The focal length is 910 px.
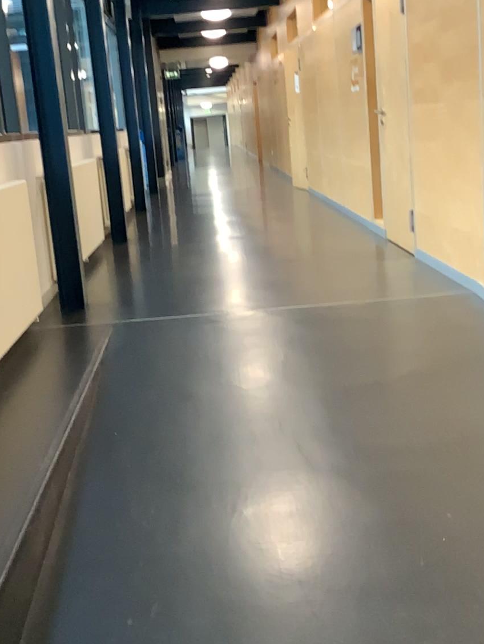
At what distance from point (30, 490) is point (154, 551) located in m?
0.43

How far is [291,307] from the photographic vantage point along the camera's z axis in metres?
4.95

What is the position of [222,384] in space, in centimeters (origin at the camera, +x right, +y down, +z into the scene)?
(-8, 27, 399)

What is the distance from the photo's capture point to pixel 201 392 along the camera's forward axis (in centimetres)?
392

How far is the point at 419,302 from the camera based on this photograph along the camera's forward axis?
489cm

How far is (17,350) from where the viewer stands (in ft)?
14.4

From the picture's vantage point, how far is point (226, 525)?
9.47 feet

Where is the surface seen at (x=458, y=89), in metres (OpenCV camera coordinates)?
(1.19, -1.28, 4.98)

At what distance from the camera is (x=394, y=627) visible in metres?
2.34

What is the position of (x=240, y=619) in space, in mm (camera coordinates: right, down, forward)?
(-6, 778, 2415)

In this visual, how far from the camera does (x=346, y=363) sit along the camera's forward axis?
4145mm

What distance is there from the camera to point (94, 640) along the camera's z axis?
93.0 inches

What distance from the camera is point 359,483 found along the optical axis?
3.09m
